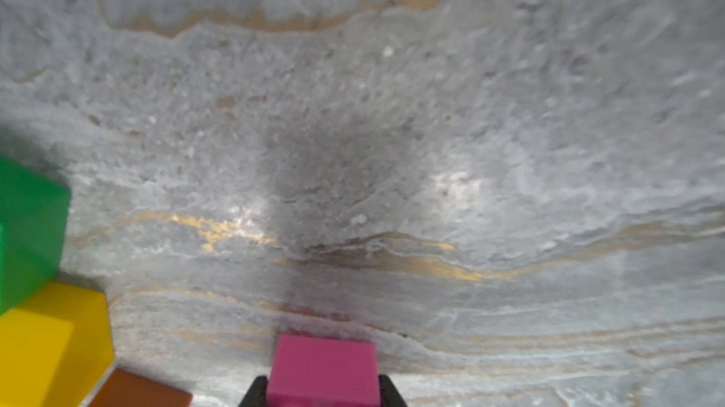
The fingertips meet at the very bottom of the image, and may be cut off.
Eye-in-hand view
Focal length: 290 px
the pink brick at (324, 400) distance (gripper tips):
16 millimeters.
